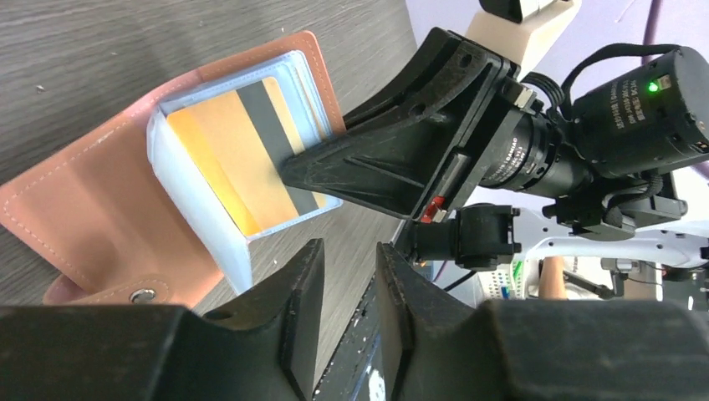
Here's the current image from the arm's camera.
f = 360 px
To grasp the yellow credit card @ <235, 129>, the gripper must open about 52 mm.
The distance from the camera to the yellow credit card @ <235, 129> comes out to 173 mm.
